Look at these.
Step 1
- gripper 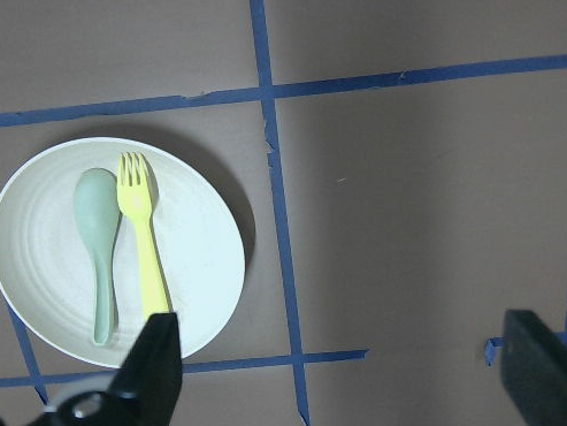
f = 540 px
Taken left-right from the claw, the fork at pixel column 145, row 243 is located 5.5 in left.
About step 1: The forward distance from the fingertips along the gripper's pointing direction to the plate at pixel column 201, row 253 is 10.6 in.
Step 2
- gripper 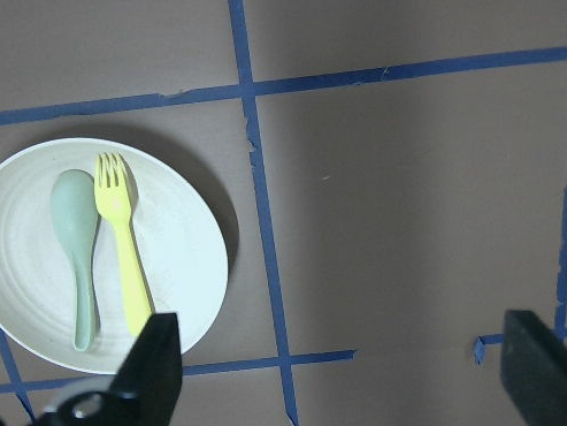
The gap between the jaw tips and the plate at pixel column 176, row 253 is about 11.5 in.
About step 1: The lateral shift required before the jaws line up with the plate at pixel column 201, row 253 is 3.9 in left.
